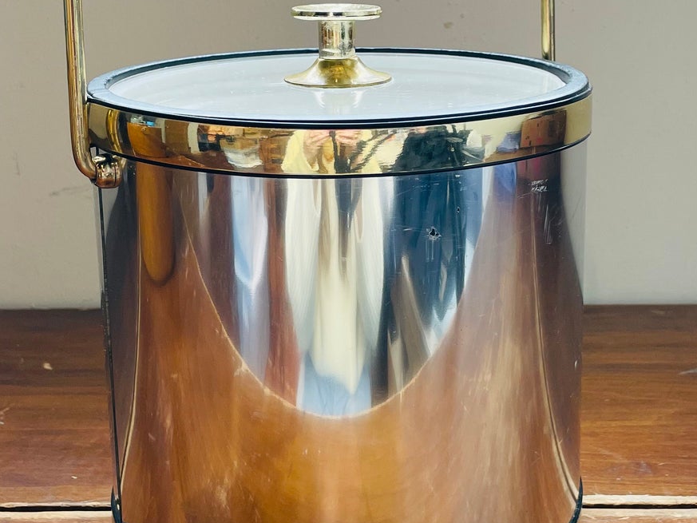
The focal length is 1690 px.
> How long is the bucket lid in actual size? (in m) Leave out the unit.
0.189
